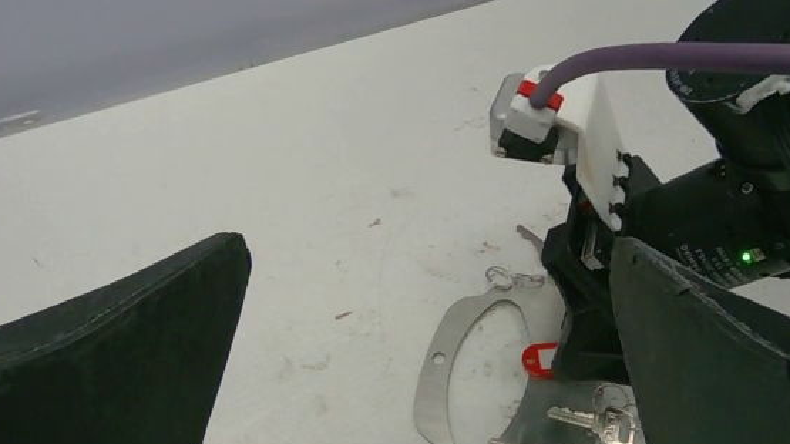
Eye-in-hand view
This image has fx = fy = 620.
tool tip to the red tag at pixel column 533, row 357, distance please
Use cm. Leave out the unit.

29.3

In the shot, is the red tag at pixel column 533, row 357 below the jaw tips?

yes

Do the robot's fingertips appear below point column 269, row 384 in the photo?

no

